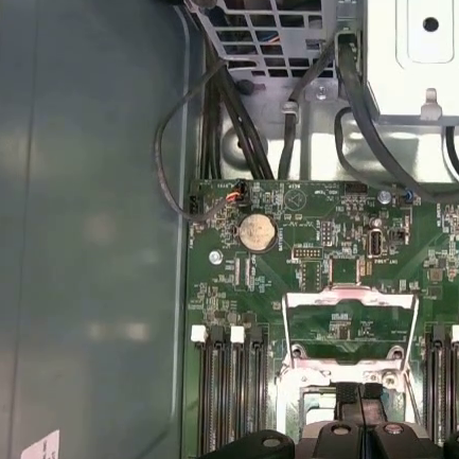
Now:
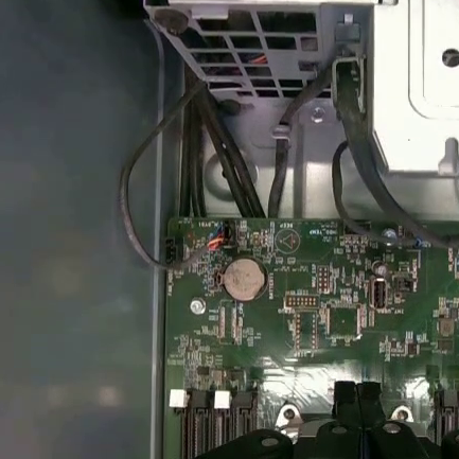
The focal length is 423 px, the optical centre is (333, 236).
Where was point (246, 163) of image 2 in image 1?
[259, 135]
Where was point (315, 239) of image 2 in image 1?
[319, 198]
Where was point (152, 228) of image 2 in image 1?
[177, 186]
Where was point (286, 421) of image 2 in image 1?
[293, 360]
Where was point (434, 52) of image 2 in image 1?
[416, 20]
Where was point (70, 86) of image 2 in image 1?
[121, 49]
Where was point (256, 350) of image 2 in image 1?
[266, 296]
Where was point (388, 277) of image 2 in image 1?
[383, 231]
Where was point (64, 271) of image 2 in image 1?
[113, 198]
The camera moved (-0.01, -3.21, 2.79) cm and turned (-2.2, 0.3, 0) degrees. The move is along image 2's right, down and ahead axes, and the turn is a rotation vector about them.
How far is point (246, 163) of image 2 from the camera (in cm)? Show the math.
Match in image 1: (259, 135)
Lens distortion: small
With the camera's turn undone = (259, 135) rotated by (2.2, -0.3, 0) degrees = (256, 118)
Disparity in y = 118 - 163 = -45 px
Pixels from centre = 118 - 236 = -118 px
Depth = (focal length * move down - pixels from centre * move ahead) / disparity = (423 * (-3.21) - (-118) * 2.79) / (-45) = (-1357.83 - (-329.22)) / (-45) = -1028.61 / (-45) = 22.9 cm
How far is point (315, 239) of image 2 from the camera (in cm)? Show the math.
Match in image 1: (319, 198)
Lens distortion: small
With the camera's turn undone = (319, 198) rotated by (2.2, -0.3, 0) degrees = (317, 182)
Disparity in y = 182 - 239 = -57 px
Pixels from centre = 182 - 236 = -54 px
Depth = (focal length * move down - pixels from centre * move ahead) / disparity = (423 * (-3.21) - (-54) * 2.79) / (-57) = (-1357.83 - (-150.66)) / (-57) = -1207.17 / (-57) = 21.2 cm
